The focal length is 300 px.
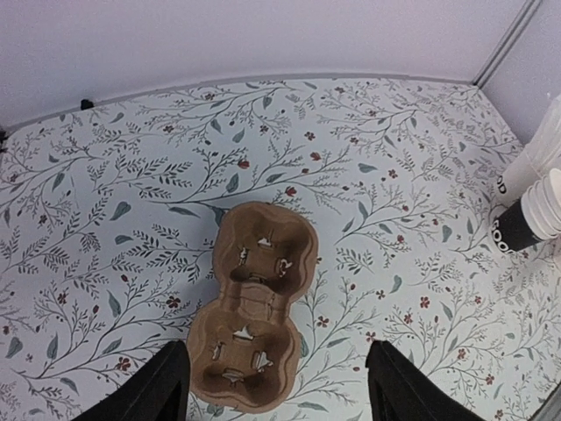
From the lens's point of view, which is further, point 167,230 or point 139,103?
point 139,103

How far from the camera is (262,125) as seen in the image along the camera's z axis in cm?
44.0

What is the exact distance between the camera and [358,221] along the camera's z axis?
1.272 ft

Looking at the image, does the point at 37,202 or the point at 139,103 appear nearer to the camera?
the point at 37,202

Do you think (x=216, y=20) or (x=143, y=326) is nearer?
(x=143, y=326)

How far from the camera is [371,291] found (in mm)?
343

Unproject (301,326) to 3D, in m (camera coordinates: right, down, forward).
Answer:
(0.026, 0.132, 0.311)

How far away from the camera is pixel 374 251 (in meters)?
0.37

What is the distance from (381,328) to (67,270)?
0.38 meters

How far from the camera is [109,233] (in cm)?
32.1

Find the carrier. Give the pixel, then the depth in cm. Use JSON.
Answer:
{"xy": [255, 307], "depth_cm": 27.1}

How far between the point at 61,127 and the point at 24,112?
107 millimetres

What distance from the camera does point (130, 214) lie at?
33.9cm

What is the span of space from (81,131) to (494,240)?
68.1 centimetres

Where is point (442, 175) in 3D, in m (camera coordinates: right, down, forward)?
(0.283, -0.053, 0.462)

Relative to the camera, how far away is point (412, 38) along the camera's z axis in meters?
0.53

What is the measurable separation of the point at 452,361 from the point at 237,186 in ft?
1.22

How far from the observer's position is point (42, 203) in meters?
0.32
